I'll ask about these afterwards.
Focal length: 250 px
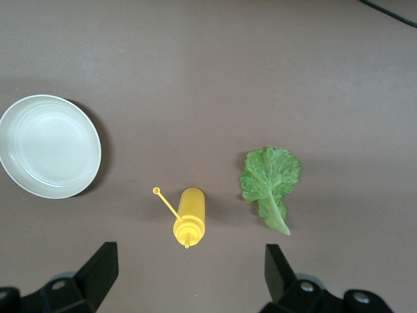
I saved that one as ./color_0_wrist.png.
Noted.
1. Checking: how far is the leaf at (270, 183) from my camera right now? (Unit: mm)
481
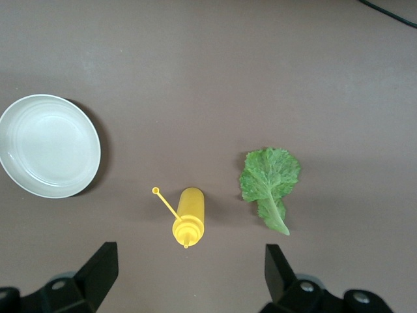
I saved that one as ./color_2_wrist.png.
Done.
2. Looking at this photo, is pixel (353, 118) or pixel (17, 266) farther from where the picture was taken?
pixel (17, 266)
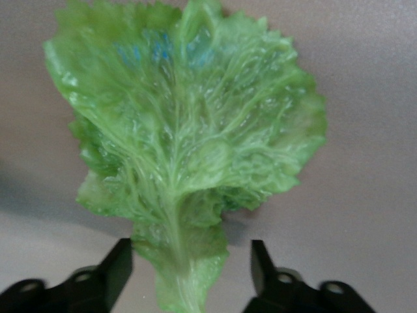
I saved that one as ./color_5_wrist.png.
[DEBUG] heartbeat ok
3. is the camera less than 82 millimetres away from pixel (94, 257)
No.
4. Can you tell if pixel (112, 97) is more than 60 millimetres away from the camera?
Yes.
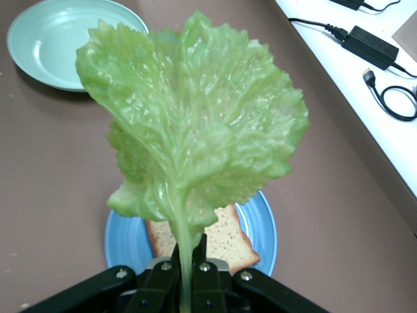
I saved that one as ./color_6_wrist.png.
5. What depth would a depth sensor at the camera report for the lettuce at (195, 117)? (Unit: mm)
118
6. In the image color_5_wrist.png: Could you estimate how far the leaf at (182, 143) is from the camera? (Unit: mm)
107
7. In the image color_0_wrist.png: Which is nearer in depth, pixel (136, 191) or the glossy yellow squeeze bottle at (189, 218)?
glossy yellow squeeze bottle at (189, 218)
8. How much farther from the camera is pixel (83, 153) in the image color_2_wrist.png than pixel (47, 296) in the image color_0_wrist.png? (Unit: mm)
394
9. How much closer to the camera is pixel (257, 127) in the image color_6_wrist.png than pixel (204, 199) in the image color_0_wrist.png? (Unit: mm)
394
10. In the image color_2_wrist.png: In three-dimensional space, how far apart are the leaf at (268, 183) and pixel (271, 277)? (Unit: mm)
358
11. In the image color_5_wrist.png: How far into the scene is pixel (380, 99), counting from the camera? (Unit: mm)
110
